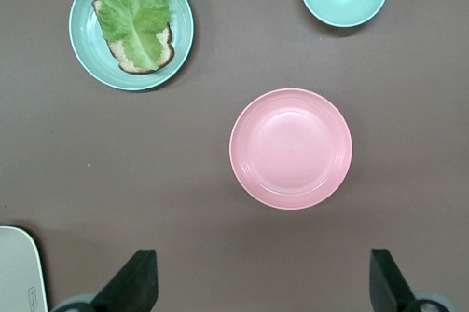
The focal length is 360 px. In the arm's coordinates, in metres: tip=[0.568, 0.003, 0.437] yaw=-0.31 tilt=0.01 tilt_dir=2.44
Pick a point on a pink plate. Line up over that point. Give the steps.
Pink plate: at (291, 145)
Going straight down, the gripper lands at: (283, 136)
Error right in the picture: about 0.012 m
Error up in the picture: about -0.015 m
Picture right, in the arm's axes = (cos(yaw), sin(yaw)) = (cos(-0.31), sin(-0.31)) = (0.952, -0.305)
Picture up, in the arm's axes = (-sin(yaw), cos(yaw)) = (0.305, 0.952)
Move = error right * picture right + error up * picture up = 0.012 * (0.952, -0.305) + (-0.015) * (0.305, 0.952) = (0.007, -0.018) m
New position = tip + move = (0.568, 0.003) + (0.007, -0.018) = (0.575, -0.015) m
Length of the move = sqrt(0.007^2 + (-0.018)^2) = 0.019 m
Lined up to begin with (within 0.02 m)? 0.019 < 0.02, so yes
